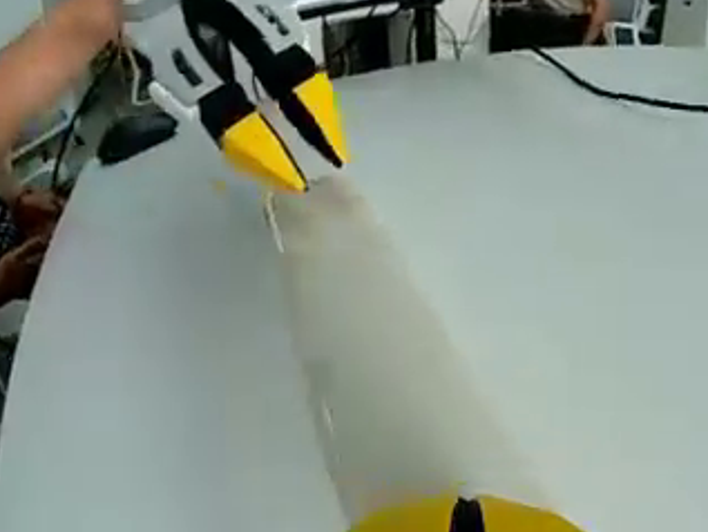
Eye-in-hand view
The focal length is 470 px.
Distance from camera: which is greater, the point at x=474, y=133 or the point at x=400, y=305? Tell me briefly.
The point at x=474, y=133.
What's the distance from my viewpoint to the point at x=626, y=235? (Unit: mm) Tell me briefly.
245 millimetres or so.
What depth does the camera see the point at x=421, y=141 at? (Unit: mm) Tell me briefly.
Close to 379 millimetres.
In terms of distance from the camera, does the point at x=677, y=137 exceed the point at x=465, y=470? Answer yes or no.
Yes.
Tell me the distance from the viewpoint to the point at x=331, y=499. (Unit: mm) Tell me briefly.
Somewhere near 156 millimetres.
